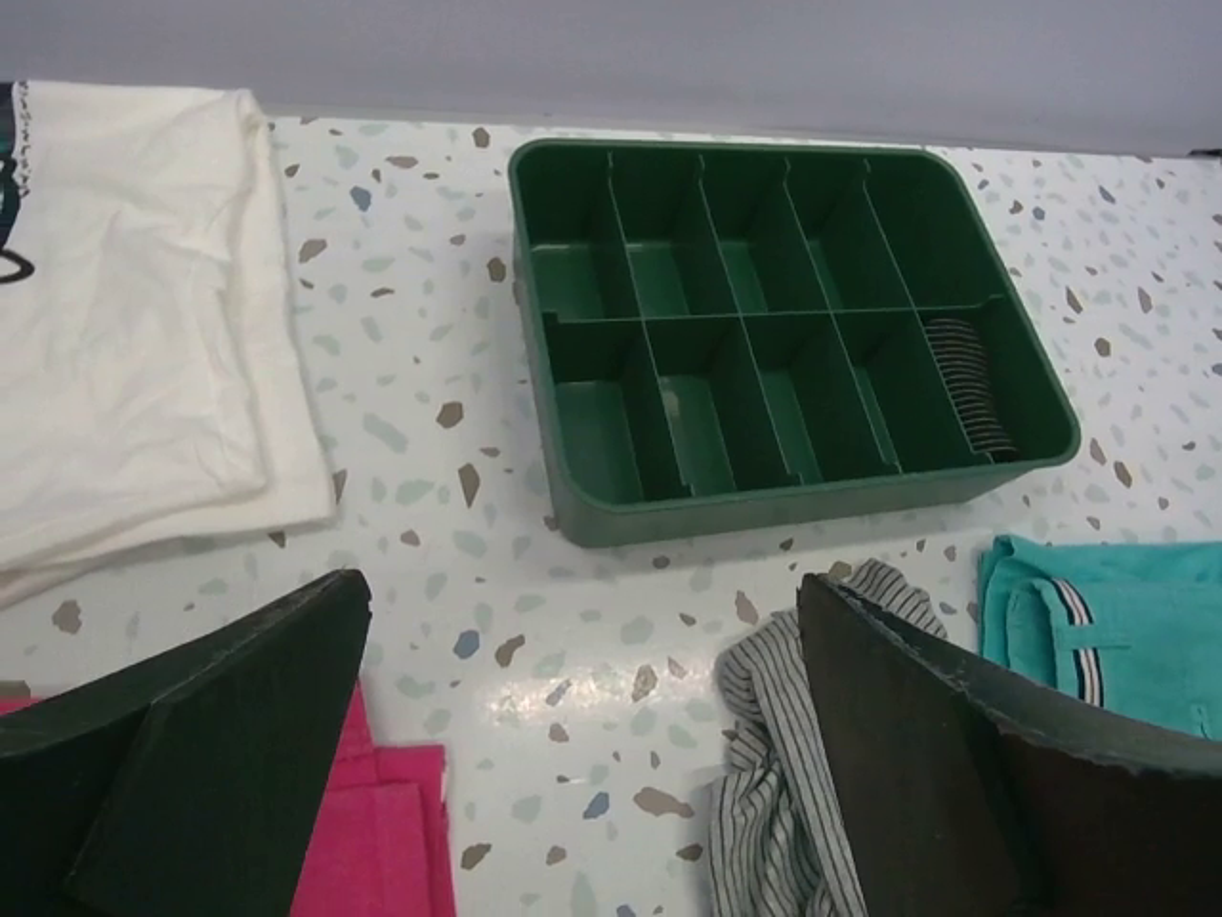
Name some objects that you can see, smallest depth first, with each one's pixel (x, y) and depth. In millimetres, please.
1. pink cloth: [379, 847], 317 mm
2. gray striped cloth: [779, 847], 358 mm
3. white cloth: [151, 384], 391 mm
4. teal cloth: [1131, 631], 429 mm
5. green divided storage box: [718, 337], 446 mm

